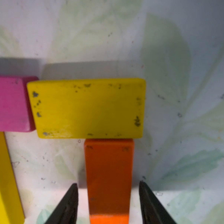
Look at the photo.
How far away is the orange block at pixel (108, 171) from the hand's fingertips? Close to 1.1 in.
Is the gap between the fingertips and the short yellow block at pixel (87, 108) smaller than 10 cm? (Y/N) Y.
